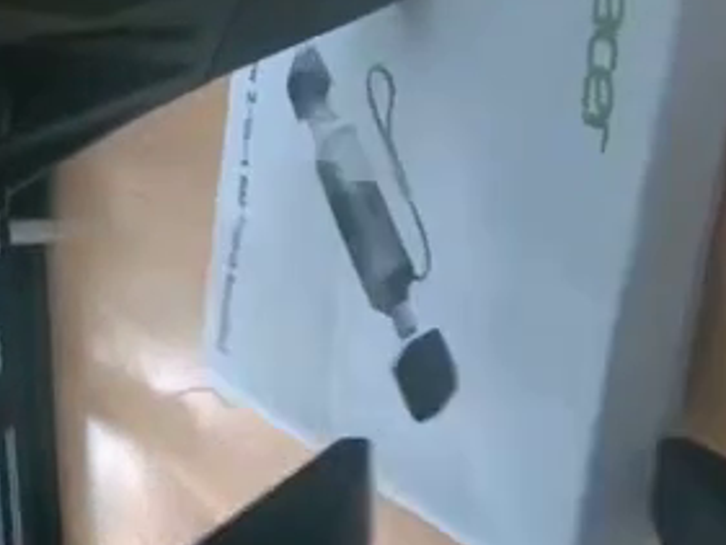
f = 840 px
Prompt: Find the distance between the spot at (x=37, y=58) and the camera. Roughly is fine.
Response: Somewhere near 12 cm.

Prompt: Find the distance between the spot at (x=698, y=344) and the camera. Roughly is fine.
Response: Somewhere near 10 cm.

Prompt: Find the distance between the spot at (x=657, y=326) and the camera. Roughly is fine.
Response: Somewhere near 10 cm.

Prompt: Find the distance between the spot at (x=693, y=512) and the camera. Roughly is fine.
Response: Somewhere near 9 cm.

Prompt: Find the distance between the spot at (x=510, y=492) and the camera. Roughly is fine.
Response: Somewhere near 11 cm.

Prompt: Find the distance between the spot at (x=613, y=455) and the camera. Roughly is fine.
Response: Somewhere near 10 cm.

